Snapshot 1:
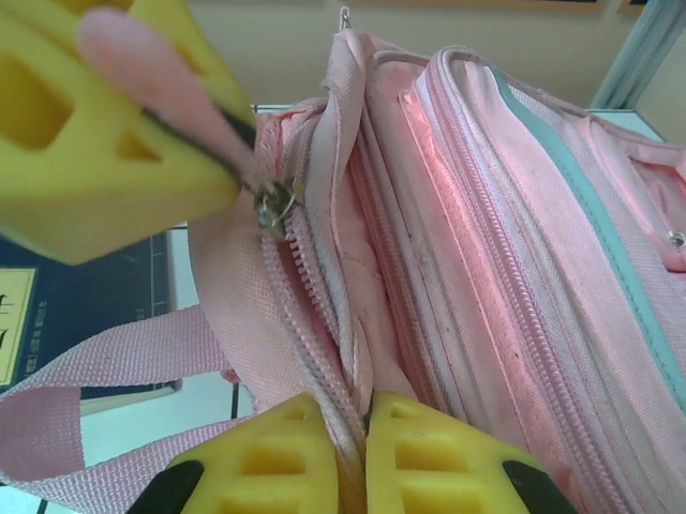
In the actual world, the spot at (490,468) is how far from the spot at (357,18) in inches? 21.1 inches
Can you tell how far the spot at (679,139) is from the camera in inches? 20.2 inches
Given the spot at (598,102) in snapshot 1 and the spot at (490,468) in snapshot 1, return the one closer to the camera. the spot at (490,468) in snapshot 1
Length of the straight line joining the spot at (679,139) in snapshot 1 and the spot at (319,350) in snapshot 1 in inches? 24.6 inches
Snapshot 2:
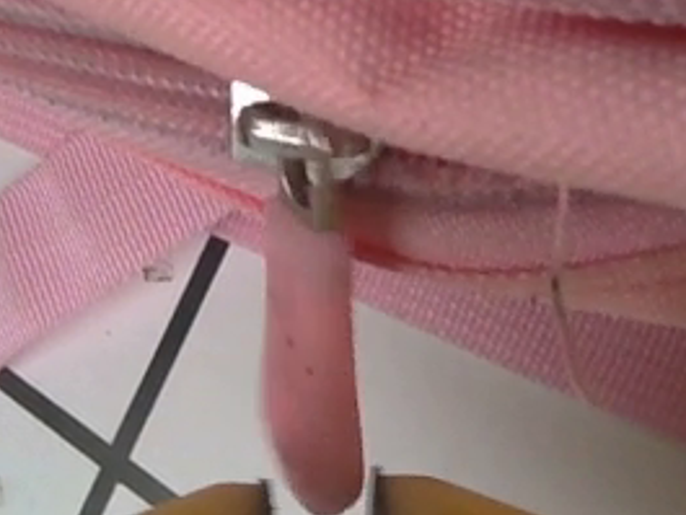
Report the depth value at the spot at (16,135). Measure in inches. 6.9 inches
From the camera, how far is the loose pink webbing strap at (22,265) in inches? 6.9 inches
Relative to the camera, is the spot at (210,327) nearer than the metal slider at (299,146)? no
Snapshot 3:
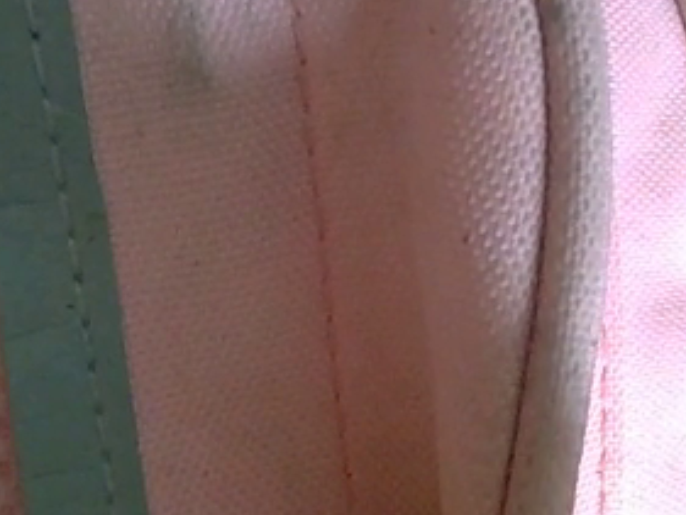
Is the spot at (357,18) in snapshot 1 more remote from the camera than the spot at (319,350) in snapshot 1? yes
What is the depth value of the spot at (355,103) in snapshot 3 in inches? 3.3 inches
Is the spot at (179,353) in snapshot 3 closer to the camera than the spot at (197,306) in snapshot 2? yes
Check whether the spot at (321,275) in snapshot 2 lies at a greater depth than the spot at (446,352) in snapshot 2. no
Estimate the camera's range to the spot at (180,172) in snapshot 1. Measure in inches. 2.6 inches
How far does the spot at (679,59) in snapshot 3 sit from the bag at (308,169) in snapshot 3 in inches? 1.5 inches
